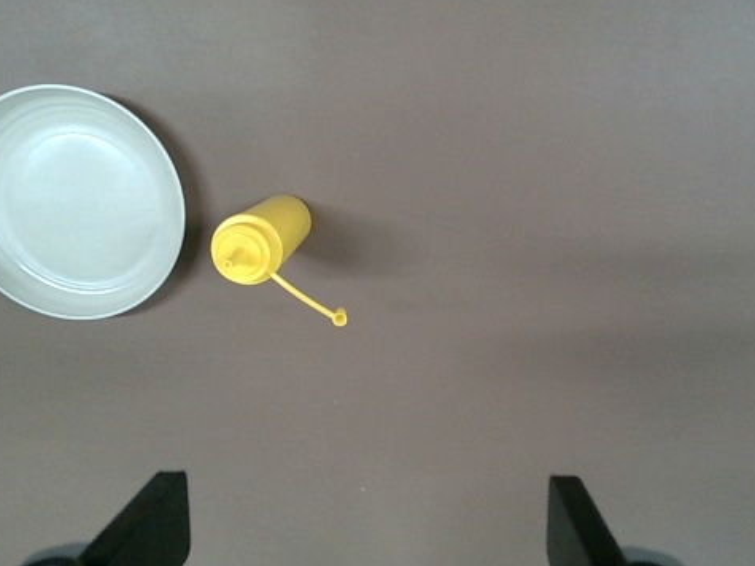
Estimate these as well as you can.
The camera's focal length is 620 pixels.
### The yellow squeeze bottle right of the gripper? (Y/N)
N

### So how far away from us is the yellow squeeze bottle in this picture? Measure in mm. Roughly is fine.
Approx. 396 mm

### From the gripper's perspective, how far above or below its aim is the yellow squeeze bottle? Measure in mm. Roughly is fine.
49 mm up

